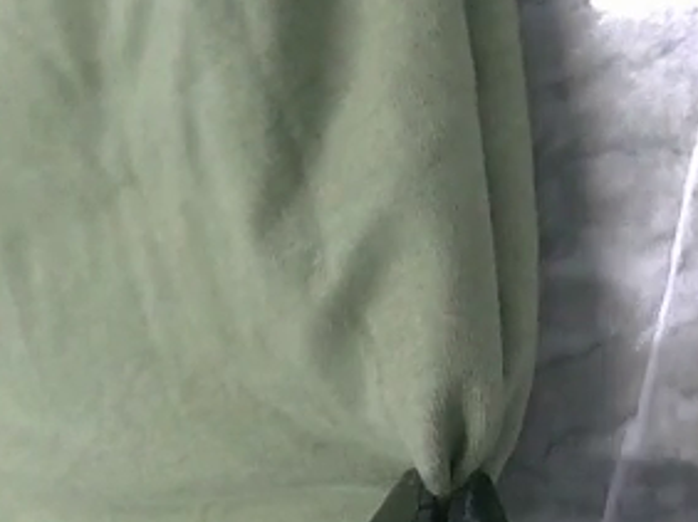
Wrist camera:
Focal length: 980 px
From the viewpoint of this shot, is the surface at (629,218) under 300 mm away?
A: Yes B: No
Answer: A: Yes
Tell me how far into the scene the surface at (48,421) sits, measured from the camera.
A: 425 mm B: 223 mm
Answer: B: 223 mm
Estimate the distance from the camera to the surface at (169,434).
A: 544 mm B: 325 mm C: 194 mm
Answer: C: 194 mm
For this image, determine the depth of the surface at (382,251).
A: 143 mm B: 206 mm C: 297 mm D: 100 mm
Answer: A: 143 mm
